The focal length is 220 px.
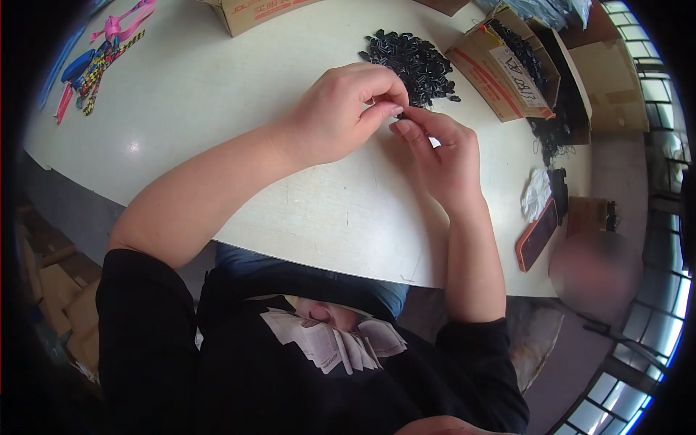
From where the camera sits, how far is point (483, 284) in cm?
23.4

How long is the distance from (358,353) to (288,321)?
0.074m

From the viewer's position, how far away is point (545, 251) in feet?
1.167

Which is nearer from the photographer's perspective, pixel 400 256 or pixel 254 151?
pixel 254 151

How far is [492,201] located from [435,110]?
17.0 cm

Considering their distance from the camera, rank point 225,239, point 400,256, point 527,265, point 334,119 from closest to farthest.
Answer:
point 334,119, point 225,239, point 400,256, point 527,265

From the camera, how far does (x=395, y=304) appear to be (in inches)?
18.24

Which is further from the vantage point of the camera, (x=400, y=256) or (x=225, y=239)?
(x=400, y=256)

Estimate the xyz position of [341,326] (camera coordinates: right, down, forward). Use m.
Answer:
(-0.019, 0.124, 0.238)

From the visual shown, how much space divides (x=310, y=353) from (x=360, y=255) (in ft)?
0.418

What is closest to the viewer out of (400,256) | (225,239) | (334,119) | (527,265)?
(334,119)

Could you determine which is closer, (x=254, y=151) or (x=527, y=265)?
(x=254, y=151)

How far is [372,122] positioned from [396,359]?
23.3 cm

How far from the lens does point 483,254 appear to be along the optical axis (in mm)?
224

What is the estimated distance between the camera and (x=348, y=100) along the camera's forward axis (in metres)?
0.141

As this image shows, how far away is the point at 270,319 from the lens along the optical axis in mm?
188

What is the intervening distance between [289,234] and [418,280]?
17.6 cm

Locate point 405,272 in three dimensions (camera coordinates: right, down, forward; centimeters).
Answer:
(6.2, 6.9, 27.8)

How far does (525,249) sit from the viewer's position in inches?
12.86

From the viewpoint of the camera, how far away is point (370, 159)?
0.812 ft

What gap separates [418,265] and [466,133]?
0.582ft

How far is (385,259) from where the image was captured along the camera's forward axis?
268 millimetres

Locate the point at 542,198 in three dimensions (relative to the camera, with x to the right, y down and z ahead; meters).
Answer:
(0.356, -0.040, 0.320)
